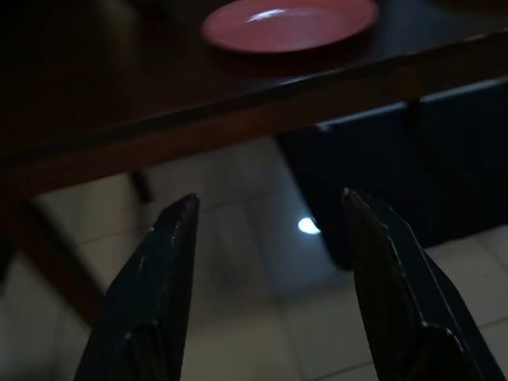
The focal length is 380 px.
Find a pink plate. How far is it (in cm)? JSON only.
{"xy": [286, 21], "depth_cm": 50.2}
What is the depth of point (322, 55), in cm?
41.2
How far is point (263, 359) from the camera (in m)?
0.820
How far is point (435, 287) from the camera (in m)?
0.069
